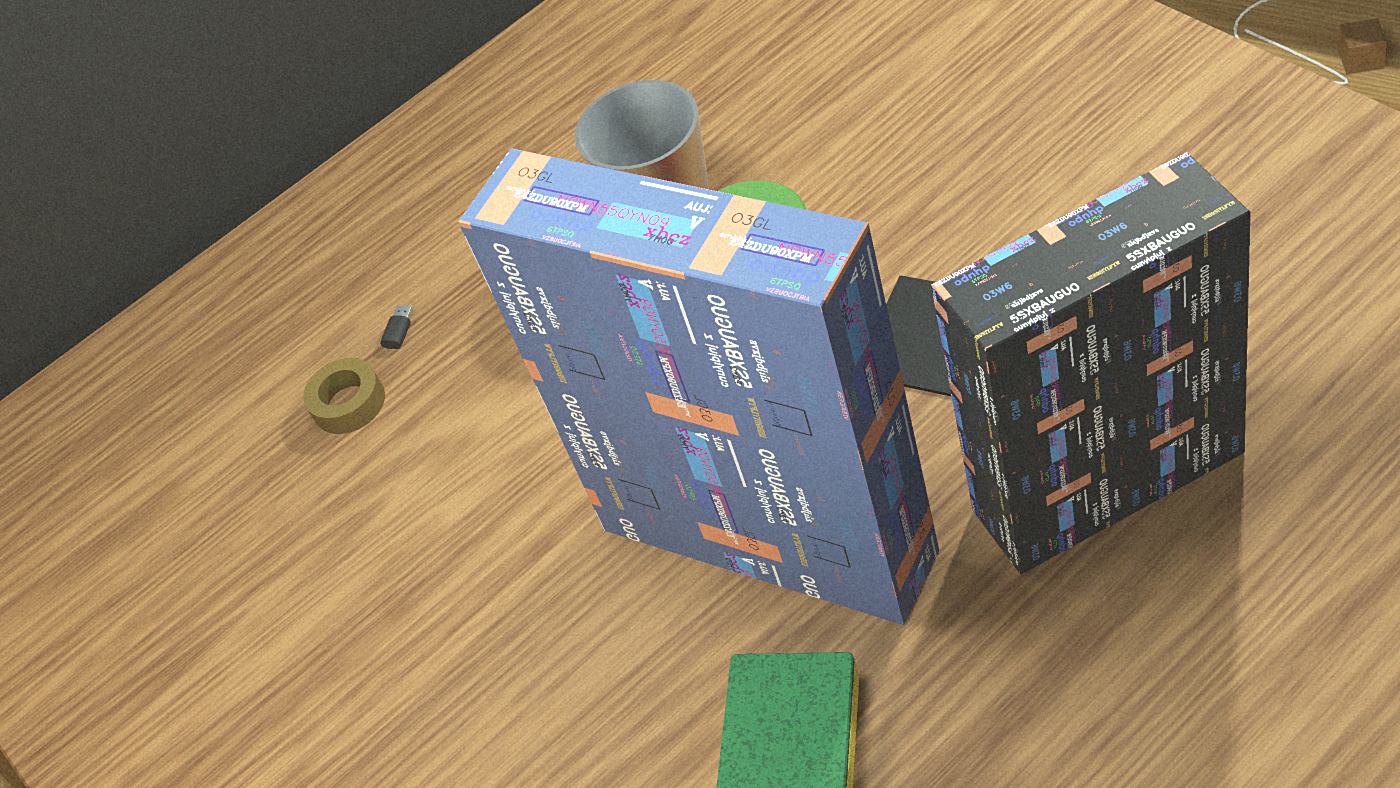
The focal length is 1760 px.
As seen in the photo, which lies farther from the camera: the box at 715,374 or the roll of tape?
roll of tape
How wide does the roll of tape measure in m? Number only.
0.05
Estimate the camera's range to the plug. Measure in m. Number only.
1.29
